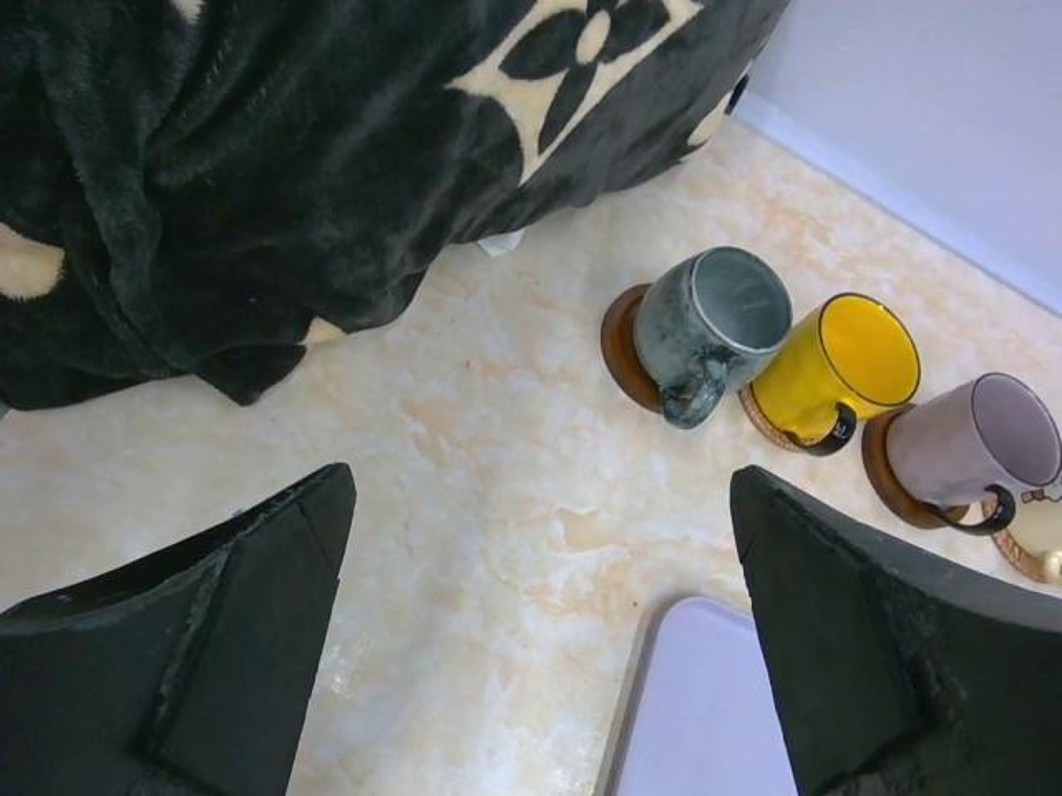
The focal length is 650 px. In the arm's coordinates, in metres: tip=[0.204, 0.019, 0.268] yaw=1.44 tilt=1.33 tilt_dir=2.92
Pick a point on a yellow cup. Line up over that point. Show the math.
Yellow cup: pixel (817, 372)
Spot straight below the gripper: (397, 615)
Offset right in the image ≈ 0.259 m
Offset up in the image ≈ 0.160 m
Image right, in the arm's axes = (cos(yaw), sin(yaw)) = (cos(1.44), sin(1.44)) = (0.130, 0.991)
Image up, in the arm's axes = (-sin(yaw), cos(yaw)) = (-0.991, 0.130)
Move = offset right * image right + offset up * image up = 0.259 * (0.130, 0.991) + 0.160 * (-0.991, 0.130) = (-0.125, 0.277) m
New position = tip + move = (0.204, 0.019) + (-0.125, 0.277) = (0.079, 0.296) m
Length of the move = sqrt((-0.125)^2 + 0.277^2) = 0.304 m
Lined up before moving (within 0.02 m)? 0.304 >= 0.02, so no
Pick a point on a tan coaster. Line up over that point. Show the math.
Tan coaster: pixel (754, 410)
Spot straight below the gripper: (397, 615)
Offset right in the image ≈ 0.260 m
Offset up in the image ≈ 0.162 m
Image right, in the arm's axes = (cos(yaw), sin(yaw)) = (cos(1.44), sin(1.44)) = (0.130, 0.991)
Image up, in the arm's axes = (-sin(yaw), cos(yaw)) = (-0.991, 0.130)
Move = offset right * image right + offset up * image up = 0.260 * (0.130, 0.991) + 0.162 * (-0.991, 0.130) = (-0.127, 0.279) m
New position = tip + move = (0.204, 0.019) + (-0.127, 0.279) = (0.077, 0.298) m
Length of the move = sqrt((-0.127)^2 + 0.279^2) = 0.307 m
Lined up before moving (within 0.02 m)? 0.307 >= 0.02, so no
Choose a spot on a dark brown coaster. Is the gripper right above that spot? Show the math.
Dark brown coaster: pixel (636, 382)
Spot straight below the gripper: (397, 615)
Offset right in the image ≈ 0.155 m
Offset up in the image ≈ 0.167 m
Image right, in the arm's axes = (cos(yaw), sin(yaw)) = (cos(1.44), sin(1.44)) = (0.130, 0.991)
Image up, in the arm's axes = (-sin(yaw), cos(yaw)) = (-0.991, 0.130)
Move = offset right * image right + offset up * image up = 0.155 * (0.130, 0.991) + 0.167 * (-0.991, 0.130) = (-0.145, 0.175) m
New position = tip + move = (0.204, 0.019) + (-0.145, 0.175) = (0.059, 0.194) m
Length of the move = sqrt((-0.145)^2 + 0.175^2) = 0.227 m
Lined up (within 0.02 m)? 0.227 >= 0.02, so no
